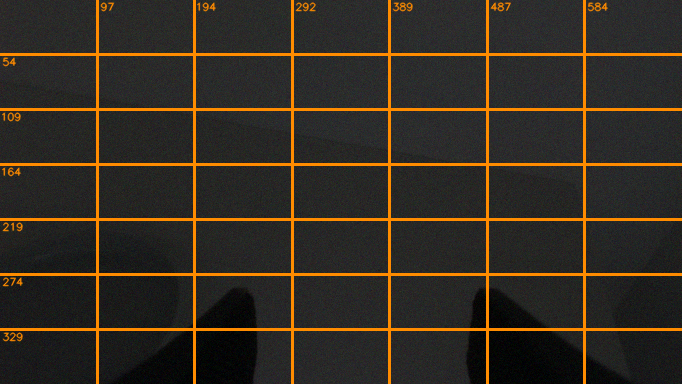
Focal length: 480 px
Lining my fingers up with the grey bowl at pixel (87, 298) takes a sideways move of 23.5 cm to the left.
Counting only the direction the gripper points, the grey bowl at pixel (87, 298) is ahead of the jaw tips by 27.2 cm.
